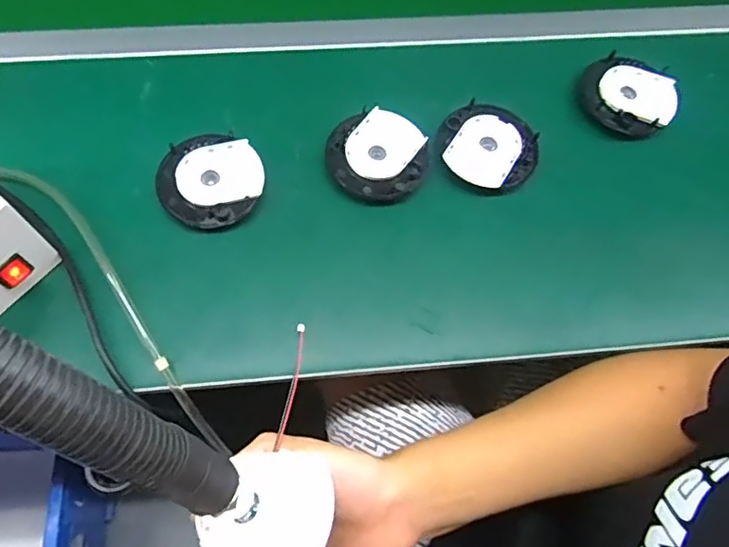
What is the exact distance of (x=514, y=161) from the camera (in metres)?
0.538

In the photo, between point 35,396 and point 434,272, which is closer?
point 35,396

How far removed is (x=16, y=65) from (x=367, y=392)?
489 millimetres

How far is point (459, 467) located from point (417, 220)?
0.257 meters

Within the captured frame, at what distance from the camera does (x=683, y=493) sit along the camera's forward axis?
0.317m

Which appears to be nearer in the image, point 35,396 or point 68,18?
point 35,396

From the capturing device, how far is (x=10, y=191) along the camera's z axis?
1.605ft

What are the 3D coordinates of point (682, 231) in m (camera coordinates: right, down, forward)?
(0.307, -0.041, 0.564)

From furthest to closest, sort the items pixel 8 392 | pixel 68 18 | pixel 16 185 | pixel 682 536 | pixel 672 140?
pixel 68 18, pixel 672 140, pixel 16 185, pixel 682 536, pixel 8 392

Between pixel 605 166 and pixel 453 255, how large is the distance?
17.9 cm

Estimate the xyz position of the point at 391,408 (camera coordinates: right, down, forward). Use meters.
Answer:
(0.027, 0.141, 0.592)

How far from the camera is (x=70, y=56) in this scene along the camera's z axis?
550 mm

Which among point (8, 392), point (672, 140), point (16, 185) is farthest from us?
point (672, 140)

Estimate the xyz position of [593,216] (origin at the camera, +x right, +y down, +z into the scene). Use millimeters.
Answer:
(224, -56, 565)

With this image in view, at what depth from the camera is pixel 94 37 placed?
0.561 m

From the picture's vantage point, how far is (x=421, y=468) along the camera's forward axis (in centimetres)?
35.3

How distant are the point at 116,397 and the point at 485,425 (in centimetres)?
25.9

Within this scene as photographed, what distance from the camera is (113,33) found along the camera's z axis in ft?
1.847

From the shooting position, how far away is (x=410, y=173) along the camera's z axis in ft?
1.705

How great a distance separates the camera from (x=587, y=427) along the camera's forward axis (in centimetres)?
39.8

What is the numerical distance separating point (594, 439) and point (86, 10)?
30.98 inches

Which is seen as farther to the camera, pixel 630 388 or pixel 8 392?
pixel 630 388

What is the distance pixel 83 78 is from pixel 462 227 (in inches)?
15.95
